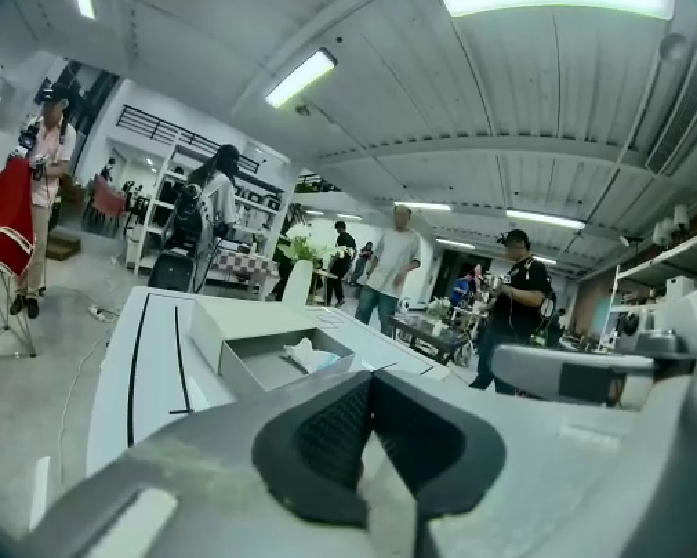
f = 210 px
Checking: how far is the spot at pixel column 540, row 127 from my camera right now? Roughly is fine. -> Approximately 1.2 metres.
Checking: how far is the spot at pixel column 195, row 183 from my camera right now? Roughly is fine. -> Approximately 1.2 metres.
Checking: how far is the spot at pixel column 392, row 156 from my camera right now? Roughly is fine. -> Approximately 2.6 metres.
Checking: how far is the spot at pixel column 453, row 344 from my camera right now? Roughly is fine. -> Approximately 1.4 metres.
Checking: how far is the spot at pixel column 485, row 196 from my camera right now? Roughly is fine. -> Approximately 3.0 metres.
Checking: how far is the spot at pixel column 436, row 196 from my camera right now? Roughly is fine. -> Approximately 3.6 metres.
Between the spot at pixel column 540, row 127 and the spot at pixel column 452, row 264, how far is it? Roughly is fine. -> Approximately 3.8 metres.
